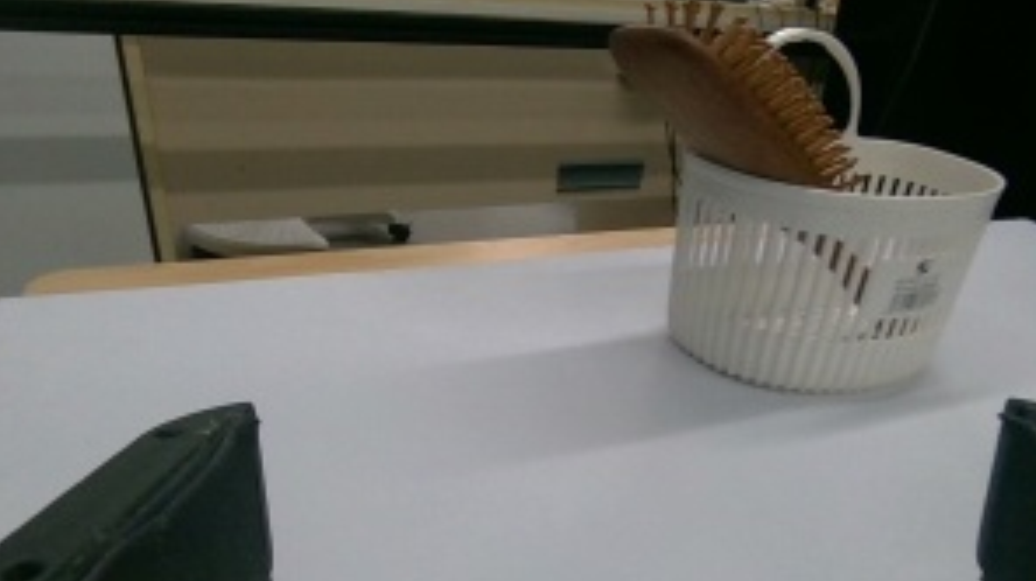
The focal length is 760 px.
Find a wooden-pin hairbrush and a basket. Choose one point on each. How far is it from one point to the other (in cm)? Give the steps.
Wooden-pin hairbrush: pixel (736, 99), depth ≈ 30.1 cm
Basket: pixel (820, 271), depth ≈ 33.8 cm
Gap across the image ≈ 7.8 cm
Depth gap = 33.8 - 30.1 = 3.7 cm
Distance = √(gap across the image² + depth gap²) = √(7.8² + 3.7²) = 8.6 cm
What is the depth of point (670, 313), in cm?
41.1
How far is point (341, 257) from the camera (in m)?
0.55
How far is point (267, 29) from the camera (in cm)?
102.6
